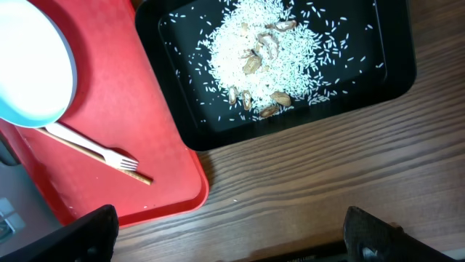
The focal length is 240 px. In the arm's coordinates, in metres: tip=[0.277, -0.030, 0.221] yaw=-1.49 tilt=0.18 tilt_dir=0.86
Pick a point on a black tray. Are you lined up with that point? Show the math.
Black tray: pixel (291, 124)
Going straight down, the gripper lands at: (253, 106)
Gap right in the picture ≈ 0.048 m
Gap up in the picture ≈ -0.016 m
Picture right, in the arm's axes = (cos(yaw), sin(yaw)) = (cos(-1.49), sin(-1.49)) = (0.081, -0.997)
Picture up, in the arm's axes = (-sin(yaw), cos(yaw)) = (0.997, 0.081)
Move = gap right · picture right + gap up · picture up = 0.048 · (0.081, -0.997) + (-0.016) · (0.997, 0.081) = (-0.012, -0.049) m
Goal = tip + move = (0.277, -0.030) + (-0.012, -0.049) = (0.265, -0.079) m
Length of the move = √((-0.012)² + (-0.049)²) = 0.050 m
Lined up (within 0.02 m)? 0.050 ≥ 0.02, so no
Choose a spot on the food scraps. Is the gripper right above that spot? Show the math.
Food scraps: pixel (253, 50)
Going straight down, the gripper lands at: (253, 106)
Gap right in the picture ≈ -0.001 m
Gap up in the picture ≈ 0.070 m
Picture right, in the arm's axes = (cos(yaw), sin(yaw)) = (cos(-1.49), sin(-1.49)) = (0.081, -0.997)
Picture up, in the arm's axes = (-sin(yaw), cos(yaw)) = (0.997, 0.081)
Move = gap right · picture right + gap up · picture up = -0.001 · (0.081, -0.997) + 0.070 · (0.997, 0.081) = (0.070, 0.007) m
Goal = tip + move = (0.277, -0.030) + (0.070, 0.007) = (0.347, -0.023) m
Length of the move = √(0.070² + 0.007²) = 0.070 m
Lined up (within 0.02 m)? 0.070 ≥ 0.02, so no
